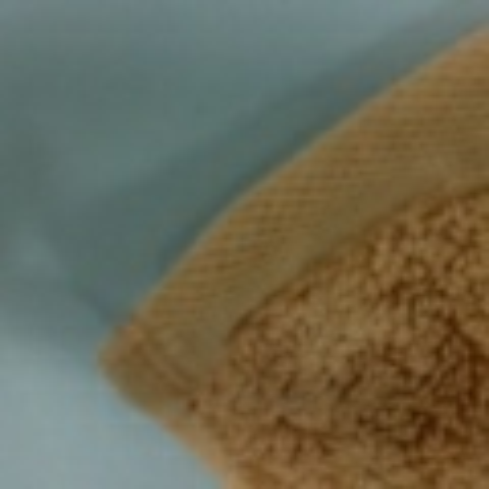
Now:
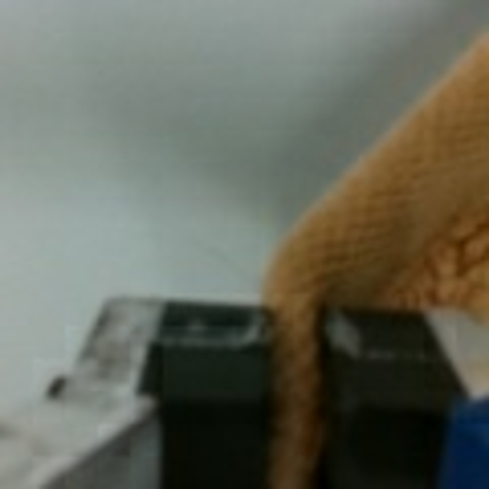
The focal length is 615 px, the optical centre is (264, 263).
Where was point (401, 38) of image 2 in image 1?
out of view
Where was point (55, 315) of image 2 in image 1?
out of view
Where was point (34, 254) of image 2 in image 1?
out of view
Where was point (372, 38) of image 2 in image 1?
out of view
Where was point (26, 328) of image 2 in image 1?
out of view
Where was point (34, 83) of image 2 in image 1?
out of view
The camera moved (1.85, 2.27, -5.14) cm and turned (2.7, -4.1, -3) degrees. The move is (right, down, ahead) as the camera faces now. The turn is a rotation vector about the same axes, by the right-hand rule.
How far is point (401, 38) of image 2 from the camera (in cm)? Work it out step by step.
In image 1: out of view, so can't triangulate
Depth by eye ≈ 11.9 cm
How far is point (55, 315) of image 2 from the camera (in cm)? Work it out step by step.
In image 1: out of view, so can't triangulate
Depth by eye ≈ 13.9 cm
